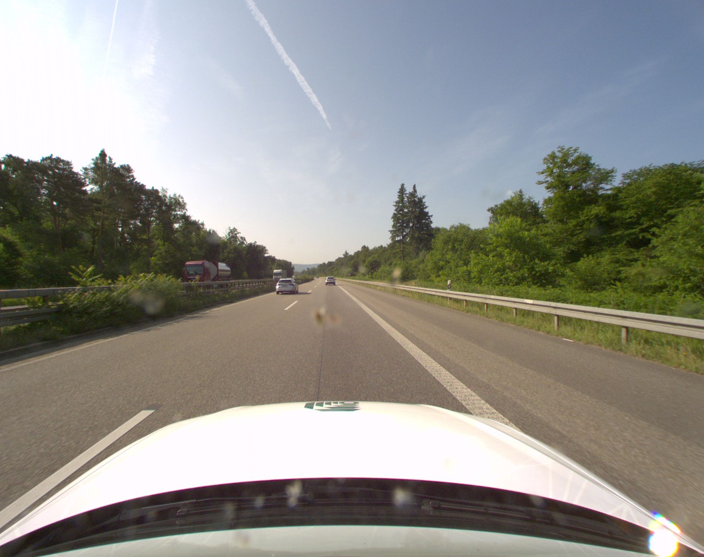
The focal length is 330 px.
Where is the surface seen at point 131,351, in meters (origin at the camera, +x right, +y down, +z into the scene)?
(-4.89, 1.58, 7.03)

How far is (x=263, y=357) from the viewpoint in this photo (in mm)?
6405

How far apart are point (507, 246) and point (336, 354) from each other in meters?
17.0

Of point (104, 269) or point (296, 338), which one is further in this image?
point (104, 269)

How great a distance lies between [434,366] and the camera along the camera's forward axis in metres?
5.90

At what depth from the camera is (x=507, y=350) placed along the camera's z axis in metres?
7.05

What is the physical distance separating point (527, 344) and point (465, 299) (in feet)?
25.3

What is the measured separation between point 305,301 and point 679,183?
35.6 meters

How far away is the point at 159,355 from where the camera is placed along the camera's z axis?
6631 millimetres

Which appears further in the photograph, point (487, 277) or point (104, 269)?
point (104, 269)

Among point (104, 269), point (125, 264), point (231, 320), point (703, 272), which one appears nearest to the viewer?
point (231, 320)

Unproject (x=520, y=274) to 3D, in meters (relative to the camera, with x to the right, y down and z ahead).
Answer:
(9.30, -0.21, 19.41)

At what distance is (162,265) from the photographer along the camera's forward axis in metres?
70.7

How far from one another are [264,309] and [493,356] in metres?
12.0

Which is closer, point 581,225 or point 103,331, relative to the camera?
point 103,331

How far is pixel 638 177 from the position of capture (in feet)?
111

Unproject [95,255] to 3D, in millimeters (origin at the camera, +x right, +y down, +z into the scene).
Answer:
(-45497, -4005, 55608)

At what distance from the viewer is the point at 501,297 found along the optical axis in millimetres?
14232

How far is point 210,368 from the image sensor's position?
5.62m

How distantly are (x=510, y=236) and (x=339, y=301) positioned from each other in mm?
10694

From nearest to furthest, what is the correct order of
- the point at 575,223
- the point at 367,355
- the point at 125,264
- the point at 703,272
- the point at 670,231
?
the point at 367,355
the point at 703,272
the point at 670,231
the point at 575,223
the point at 125,264

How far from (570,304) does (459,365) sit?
20.6ft

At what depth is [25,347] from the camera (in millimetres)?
6856
